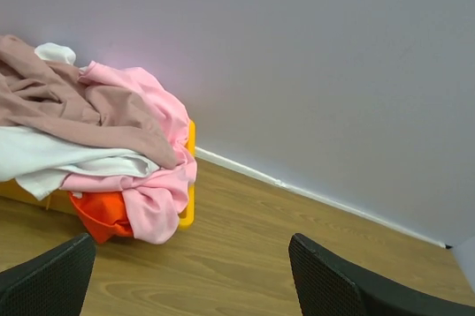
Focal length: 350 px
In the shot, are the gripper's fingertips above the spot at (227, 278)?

Yes

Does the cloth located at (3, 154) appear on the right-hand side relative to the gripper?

No

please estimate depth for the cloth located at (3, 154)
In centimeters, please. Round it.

37 centimeters

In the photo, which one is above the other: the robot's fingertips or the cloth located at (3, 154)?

The cloth located at (3, 154)

